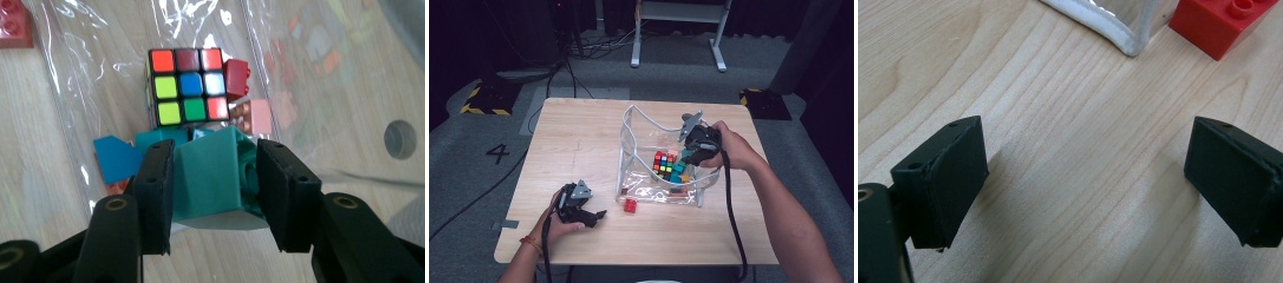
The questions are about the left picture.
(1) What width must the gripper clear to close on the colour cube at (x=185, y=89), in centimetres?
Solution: 5.5 cm
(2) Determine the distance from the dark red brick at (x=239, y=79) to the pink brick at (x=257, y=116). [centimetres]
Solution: 3.7 cm
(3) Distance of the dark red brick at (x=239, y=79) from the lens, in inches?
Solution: 8.8 in
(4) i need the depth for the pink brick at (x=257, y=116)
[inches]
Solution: 9.0 in
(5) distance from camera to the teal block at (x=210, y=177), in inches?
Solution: 3.7 in
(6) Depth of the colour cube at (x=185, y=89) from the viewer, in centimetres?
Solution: 18.4 cm
